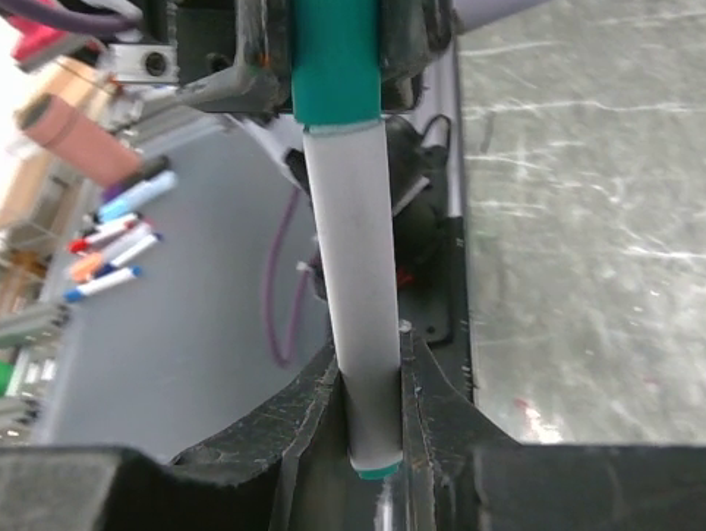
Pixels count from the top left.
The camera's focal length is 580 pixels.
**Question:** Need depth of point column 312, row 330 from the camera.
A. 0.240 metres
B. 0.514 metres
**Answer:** B. 0.514 metres

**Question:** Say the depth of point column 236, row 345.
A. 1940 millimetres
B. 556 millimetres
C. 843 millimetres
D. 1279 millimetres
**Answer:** B. 556 millimetres

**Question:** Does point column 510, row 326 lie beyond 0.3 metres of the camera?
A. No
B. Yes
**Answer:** B. Yes

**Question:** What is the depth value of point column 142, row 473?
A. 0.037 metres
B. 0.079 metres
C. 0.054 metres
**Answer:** A. 0.037 metres

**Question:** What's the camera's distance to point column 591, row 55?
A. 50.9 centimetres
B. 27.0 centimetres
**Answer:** A. 50.9 centimetres

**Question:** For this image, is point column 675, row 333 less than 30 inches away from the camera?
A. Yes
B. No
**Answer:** A. Yes

